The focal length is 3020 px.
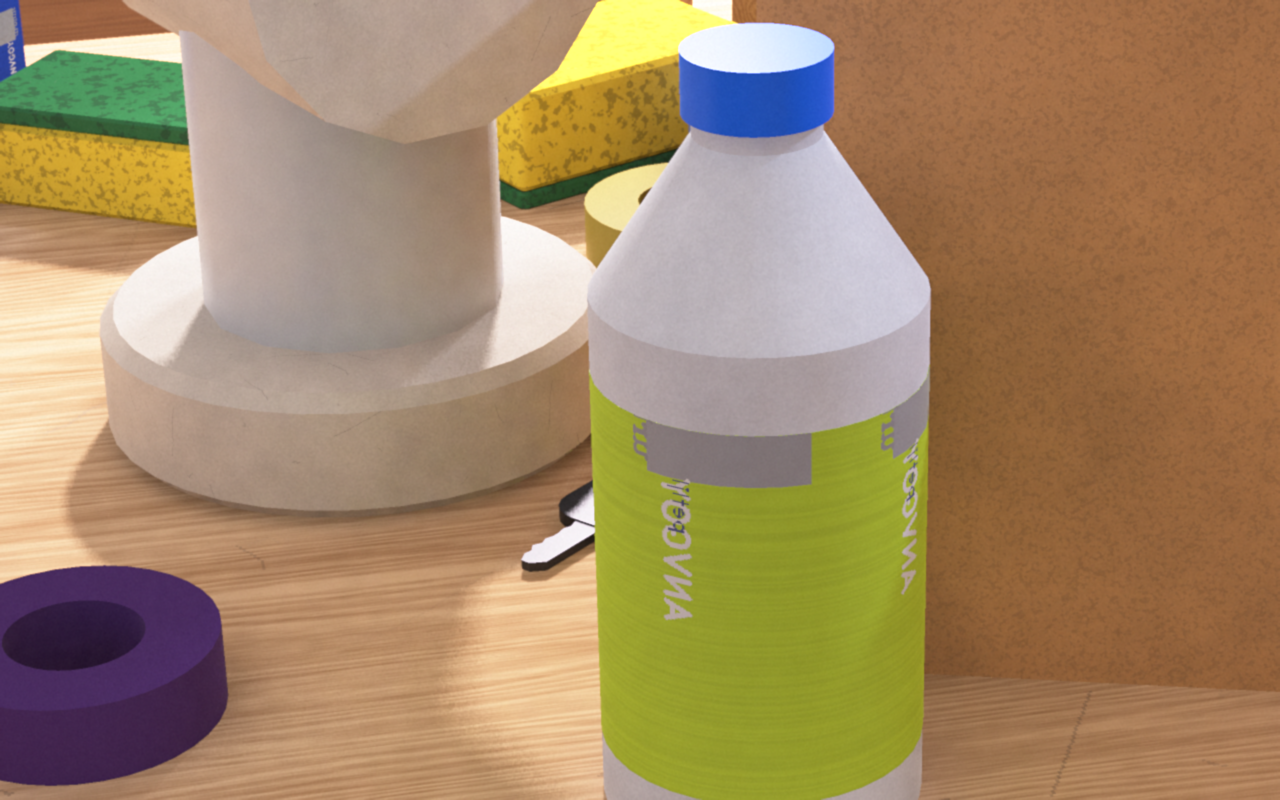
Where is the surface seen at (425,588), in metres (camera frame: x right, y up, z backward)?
(-0.052, -0.046, -0.734)

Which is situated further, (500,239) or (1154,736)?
(500,239)

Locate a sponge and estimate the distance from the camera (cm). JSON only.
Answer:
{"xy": [97, 138], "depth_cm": 95.0}

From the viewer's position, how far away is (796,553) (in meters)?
0.591

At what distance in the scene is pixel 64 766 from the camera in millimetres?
654

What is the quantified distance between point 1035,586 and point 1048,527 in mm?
15

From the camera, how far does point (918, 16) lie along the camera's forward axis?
2.050ft

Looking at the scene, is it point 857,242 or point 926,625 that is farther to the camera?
point 926,625

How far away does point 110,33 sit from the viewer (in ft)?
11.122

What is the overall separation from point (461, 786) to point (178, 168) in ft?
1.135

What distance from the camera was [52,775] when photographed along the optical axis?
65.5 cm

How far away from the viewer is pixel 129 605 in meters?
0.690

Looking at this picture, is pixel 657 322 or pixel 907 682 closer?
pixel 657 322

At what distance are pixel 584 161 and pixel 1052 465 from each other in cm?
33.3

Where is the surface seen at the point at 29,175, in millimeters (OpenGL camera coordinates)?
(-195, 72, -965)

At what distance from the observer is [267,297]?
77.5cm

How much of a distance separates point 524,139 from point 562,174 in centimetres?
2.0

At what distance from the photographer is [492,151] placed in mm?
791
